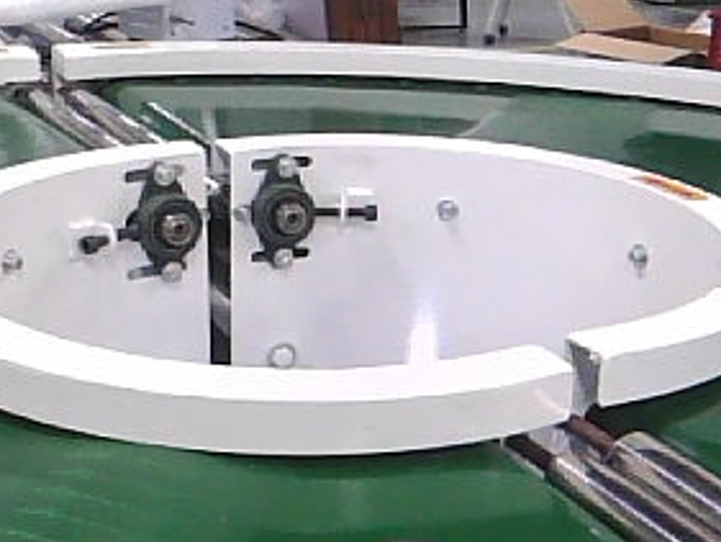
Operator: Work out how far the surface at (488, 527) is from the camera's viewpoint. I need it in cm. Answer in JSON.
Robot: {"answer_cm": 60.7}
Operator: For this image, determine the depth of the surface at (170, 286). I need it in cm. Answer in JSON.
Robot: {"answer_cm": 112.2}
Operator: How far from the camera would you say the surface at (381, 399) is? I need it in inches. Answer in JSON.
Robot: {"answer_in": 25.7}
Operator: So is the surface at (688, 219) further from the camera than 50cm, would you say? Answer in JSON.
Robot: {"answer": true}
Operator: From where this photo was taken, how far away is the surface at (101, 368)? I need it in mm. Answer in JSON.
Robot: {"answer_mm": 672}
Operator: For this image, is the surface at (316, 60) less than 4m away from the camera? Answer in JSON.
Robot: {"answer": true}
